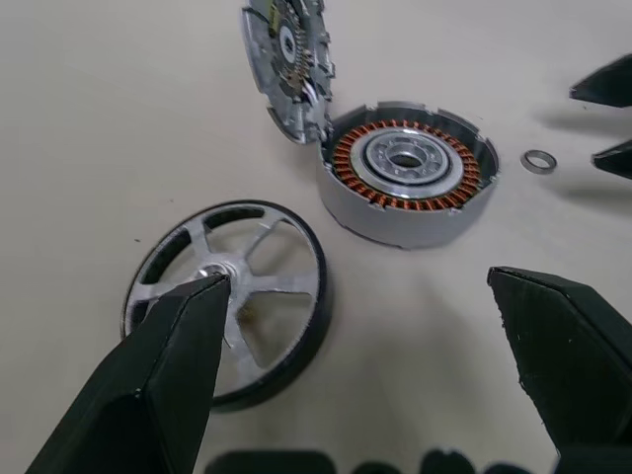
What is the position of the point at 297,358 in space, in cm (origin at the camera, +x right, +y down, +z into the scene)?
(-0.6, 3.8, 12.6)

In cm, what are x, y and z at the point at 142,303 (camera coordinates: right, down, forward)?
(-6.6, 2.4, 14.7)

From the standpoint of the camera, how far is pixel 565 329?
0.072m

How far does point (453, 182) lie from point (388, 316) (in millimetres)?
73

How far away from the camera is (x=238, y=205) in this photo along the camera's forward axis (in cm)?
16.2

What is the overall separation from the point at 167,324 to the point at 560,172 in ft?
0.788

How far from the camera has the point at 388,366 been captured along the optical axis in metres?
0.149

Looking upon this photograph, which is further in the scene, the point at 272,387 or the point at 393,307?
the point at 393,307

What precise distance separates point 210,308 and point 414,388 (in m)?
0.090

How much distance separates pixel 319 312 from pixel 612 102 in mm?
220

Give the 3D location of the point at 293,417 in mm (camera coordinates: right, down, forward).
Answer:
(-8, 63, 137)

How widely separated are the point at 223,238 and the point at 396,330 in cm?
8.4

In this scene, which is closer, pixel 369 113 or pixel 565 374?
pixel 565 374

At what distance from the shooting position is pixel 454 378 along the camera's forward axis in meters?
0.145

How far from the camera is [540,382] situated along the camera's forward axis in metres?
0.081

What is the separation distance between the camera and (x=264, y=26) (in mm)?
149

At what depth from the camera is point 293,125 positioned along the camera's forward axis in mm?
174

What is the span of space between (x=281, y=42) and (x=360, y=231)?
90 millimetres

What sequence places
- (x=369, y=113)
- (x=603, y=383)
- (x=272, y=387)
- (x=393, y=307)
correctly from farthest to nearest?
(x=369, y=113) → (x=393, y=307) → (x=272, y=387) → (x=603, y=383)

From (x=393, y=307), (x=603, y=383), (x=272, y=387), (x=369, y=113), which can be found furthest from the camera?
(x=369, y=113)

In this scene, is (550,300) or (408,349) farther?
(408,349)

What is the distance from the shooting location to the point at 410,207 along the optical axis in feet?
0.591

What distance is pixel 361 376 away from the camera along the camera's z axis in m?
0.146
